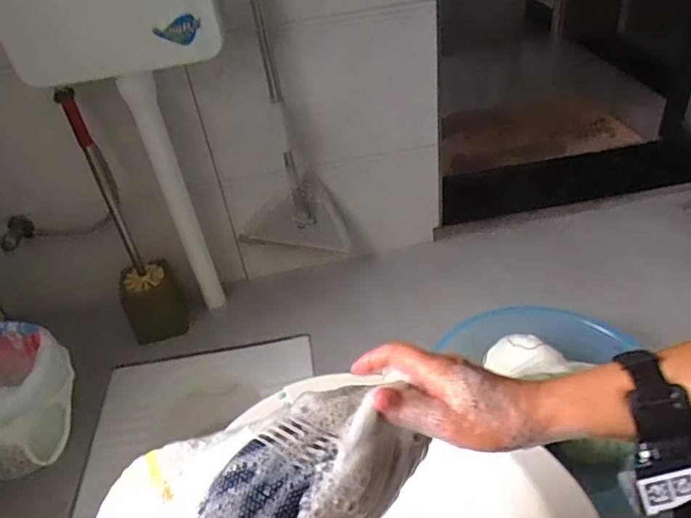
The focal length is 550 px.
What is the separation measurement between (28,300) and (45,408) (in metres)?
0.455

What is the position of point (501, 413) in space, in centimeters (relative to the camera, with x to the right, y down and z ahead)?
(10.8, 10.6, 37.9)

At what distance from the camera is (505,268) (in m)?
1.306

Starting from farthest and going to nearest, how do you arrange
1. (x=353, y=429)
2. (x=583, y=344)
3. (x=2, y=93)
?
1. (x=2, y=93)
2. (x=583, y=344)
3. (x=353, y=429)

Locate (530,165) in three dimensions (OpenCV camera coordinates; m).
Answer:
(0.523, -0.265, 1.553)

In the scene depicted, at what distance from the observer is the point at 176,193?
117.5 centimetres

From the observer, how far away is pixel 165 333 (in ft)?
4.125

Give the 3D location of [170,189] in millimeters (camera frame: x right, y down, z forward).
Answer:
(-370, -147, 1166)

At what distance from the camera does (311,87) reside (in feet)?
4.010

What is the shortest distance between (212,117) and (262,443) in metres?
0.887

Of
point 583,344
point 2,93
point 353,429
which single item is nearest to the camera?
point 353,429

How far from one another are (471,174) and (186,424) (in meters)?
0.989

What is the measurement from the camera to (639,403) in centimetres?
35.9

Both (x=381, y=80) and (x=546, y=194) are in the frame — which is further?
(x=546, y=194)

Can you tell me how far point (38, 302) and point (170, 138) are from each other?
1.821ft

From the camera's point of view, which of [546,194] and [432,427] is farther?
[546,194]

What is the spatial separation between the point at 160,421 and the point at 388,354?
0.823m

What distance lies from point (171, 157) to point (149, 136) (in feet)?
0.204

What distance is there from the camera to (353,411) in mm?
398

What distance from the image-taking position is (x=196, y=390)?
116.1cm

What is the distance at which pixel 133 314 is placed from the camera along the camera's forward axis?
121.8 centimetres

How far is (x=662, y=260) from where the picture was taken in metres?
1.248

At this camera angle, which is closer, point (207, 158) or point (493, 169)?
point (207, 158)
